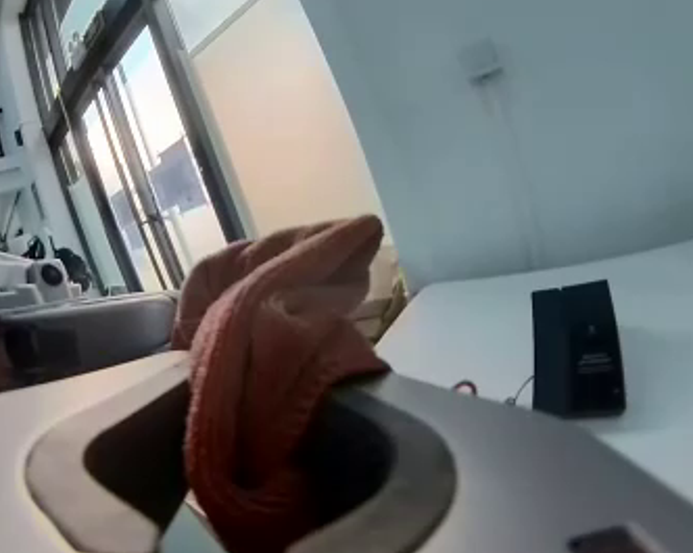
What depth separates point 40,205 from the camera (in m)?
2.210

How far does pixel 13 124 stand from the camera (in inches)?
75.79

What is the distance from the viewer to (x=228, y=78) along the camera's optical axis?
1222 mm

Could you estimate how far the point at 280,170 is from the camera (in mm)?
1350

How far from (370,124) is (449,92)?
0.220 meters

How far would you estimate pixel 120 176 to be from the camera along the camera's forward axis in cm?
174.2

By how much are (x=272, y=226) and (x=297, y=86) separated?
0.676 m

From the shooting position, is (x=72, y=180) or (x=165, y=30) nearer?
(x=165, y=30)

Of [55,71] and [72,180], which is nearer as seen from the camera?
[55,71]

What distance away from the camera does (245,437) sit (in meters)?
0.088

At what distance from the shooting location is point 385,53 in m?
0.712

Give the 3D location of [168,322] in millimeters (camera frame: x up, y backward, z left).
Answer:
(-27, -142, 86)

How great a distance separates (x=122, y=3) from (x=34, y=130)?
7.235ft

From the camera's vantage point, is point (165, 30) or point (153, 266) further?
point (153, 266)

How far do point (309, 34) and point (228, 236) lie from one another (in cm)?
106.2

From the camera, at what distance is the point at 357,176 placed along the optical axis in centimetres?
123.2

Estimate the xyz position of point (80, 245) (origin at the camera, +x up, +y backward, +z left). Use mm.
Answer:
(196, -2480, 2699)

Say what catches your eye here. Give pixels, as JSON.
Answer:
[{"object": "rust-coloured cloth", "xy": [270, 291]}]
